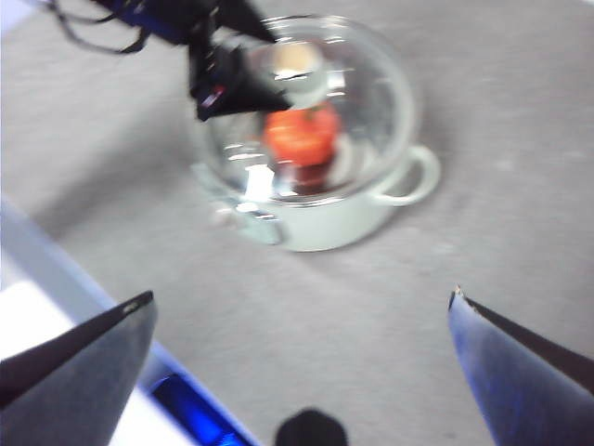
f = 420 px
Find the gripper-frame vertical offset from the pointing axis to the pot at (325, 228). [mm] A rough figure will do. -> 87 mm down
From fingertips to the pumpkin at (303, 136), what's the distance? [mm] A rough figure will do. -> approximately 340 mm
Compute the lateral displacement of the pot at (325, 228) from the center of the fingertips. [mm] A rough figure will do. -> 22 mm right
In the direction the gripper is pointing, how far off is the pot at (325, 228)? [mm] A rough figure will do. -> approximately 277 mm
